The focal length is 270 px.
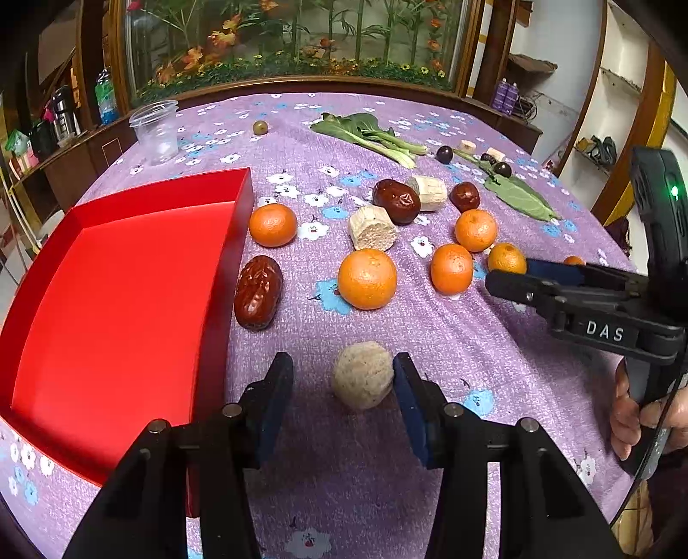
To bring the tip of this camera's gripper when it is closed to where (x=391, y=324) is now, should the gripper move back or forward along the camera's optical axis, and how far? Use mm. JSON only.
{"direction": "forward", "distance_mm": 22}

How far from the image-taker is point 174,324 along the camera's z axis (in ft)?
0.450

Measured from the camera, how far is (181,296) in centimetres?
15.0

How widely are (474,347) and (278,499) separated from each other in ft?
0.448

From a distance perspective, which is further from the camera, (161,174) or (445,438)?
(161,174)

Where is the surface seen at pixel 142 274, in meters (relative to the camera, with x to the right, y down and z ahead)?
(-0.152, -0.011, 0.157)

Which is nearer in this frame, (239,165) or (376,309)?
(376,309)

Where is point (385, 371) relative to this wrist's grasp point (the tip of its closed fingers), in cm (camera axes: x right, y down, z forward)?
(1.9, 0.0, -2.1)

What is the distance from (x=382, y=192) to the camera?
0.205 meters

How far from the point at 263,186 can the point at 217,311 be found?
0.518ft

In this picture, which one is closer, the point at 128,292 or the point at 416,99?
the point at 128,292

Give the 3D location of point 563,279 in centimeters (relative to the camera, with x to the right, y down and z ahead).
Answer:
(17.1, -0.8, 15.3)

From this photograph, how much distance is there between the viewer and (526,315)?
6.47 inches

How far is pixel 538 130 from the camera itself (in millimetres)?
1088

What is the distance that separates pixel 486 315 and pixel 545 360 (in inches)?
2.34

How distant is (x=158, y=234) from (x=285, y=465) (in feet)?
0.672

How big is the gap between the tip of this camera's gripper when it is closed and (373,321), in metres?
0.033

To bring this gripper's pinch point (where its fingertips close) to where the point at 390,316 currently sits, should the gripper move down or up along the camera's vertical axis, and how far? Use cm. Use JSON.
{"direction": "up", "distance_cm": 1.9}

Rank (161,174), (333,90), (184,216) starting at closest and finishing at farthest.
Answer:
(184,216), (161,174), (333,90)

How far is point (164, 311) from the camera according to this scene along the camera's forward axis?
0.465 feet

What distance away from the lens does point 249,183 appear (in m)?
0.195

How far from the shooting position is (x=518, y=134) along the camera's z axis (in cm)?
111.7

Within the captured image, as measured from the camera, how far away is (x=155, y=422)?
2.47 inches

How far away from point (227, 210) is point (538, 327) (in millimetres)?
271

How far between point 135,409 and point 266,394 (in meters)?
0.094

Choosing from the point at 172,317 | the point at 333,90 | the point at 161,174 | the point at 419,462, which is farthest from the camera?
the point at 333,90

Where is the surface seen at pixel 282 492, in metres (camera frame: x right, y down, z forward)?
(-0.027, 0.091, 0.091)
